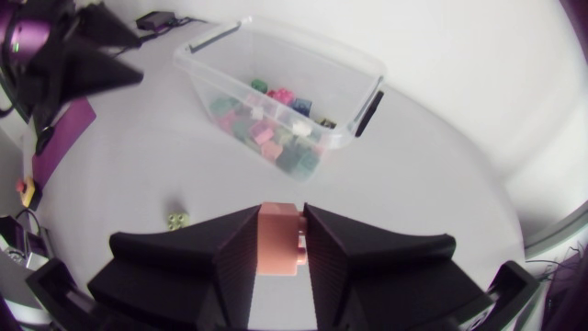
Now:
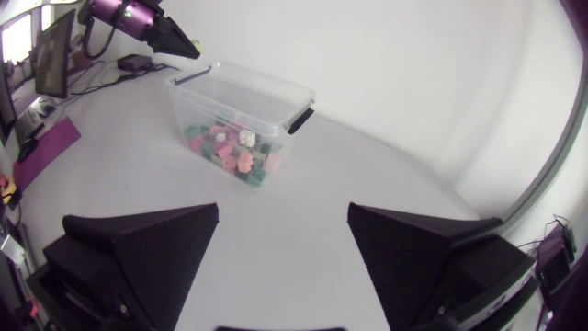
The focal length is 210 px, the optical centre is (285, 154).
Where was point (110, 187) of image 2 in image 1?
[128, 181]
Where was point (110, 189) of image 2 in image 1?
[129, 184]
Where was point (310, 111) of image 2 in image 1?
[380, 94]
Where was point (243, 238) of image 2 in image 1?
hidden
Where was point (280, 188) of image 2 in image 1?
[330, 183]
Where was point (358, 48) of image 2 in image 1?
[428, 6]
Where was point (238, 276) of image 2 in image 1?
[274, 295]
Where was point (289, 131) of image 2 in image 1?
[356, 134]
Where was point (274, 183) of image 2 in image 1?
[323, 175]
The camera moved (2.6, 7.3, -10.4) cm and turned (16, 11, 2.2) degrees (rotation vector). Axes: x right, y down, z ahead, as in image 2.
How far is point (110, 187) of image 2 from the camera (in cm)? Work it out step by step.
Same point in image 1: (128, 181)
Lens distortion: too large to triangulate
Estimated depth ≈ 34.0 cm
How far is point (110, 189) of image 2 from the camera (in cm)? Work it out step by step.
Same point in image 1: (129, 184)
Lens distortion: too large to triangulate
Estimated depth ≈ 33.5 cm
